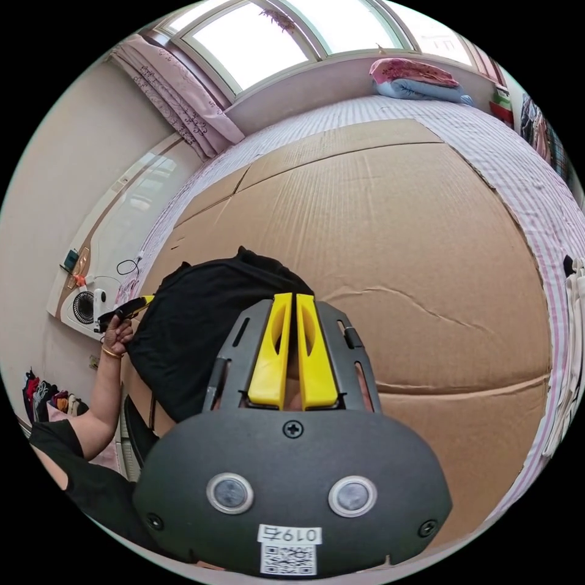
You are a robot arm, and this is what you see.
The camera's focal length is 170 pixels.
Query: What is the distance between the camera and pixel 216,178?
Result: Its depth is about 111.5 centimeters.
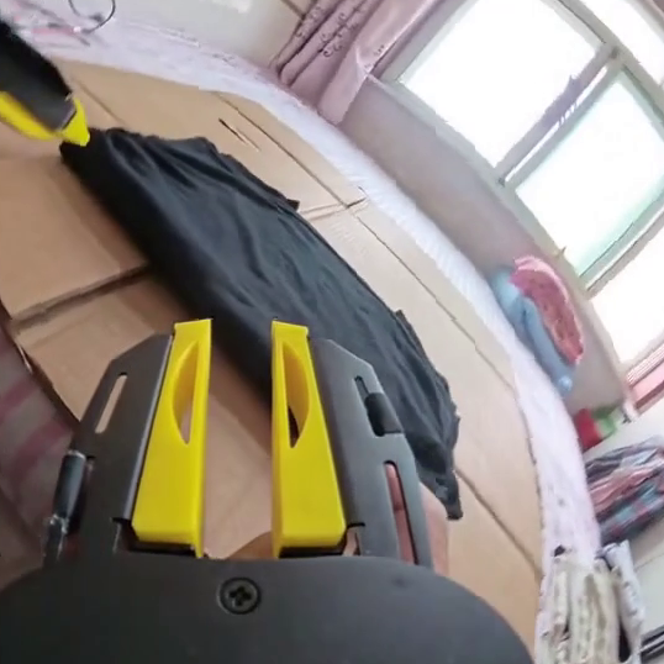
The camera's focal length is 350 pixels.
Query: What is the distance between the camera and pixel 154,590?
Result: Its depth is about 4.0 centimeters.
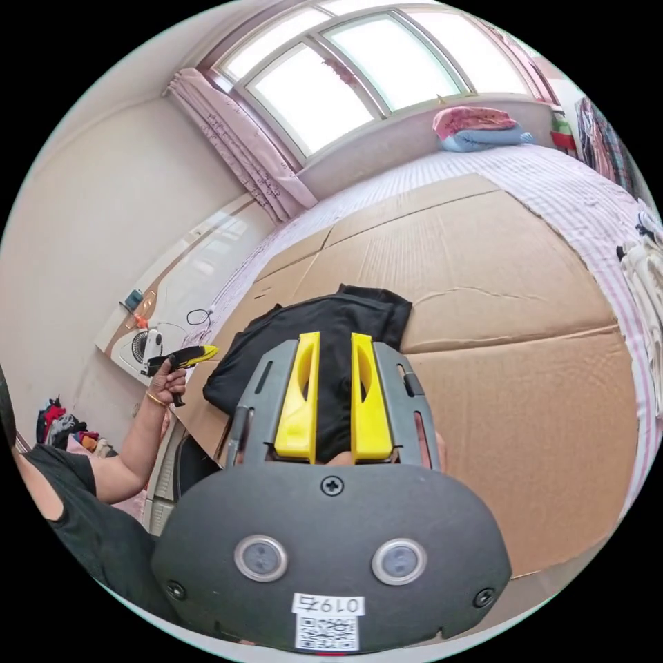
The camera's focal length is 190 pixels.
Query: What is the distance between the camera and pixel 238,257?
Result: Its depth is about 209.1 centimeters.
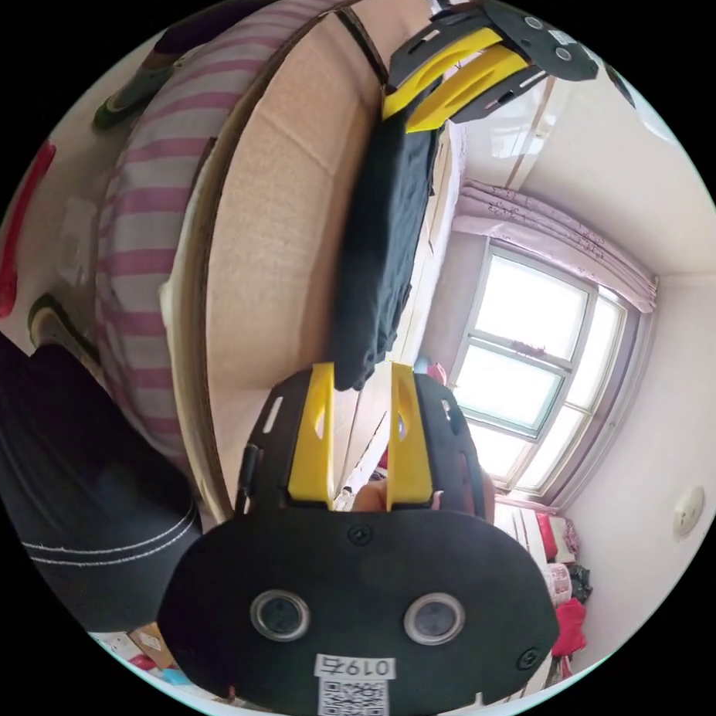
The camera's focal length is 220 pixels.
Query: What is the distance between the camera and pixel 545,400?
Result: Its depth is about 271.0 centimeters.
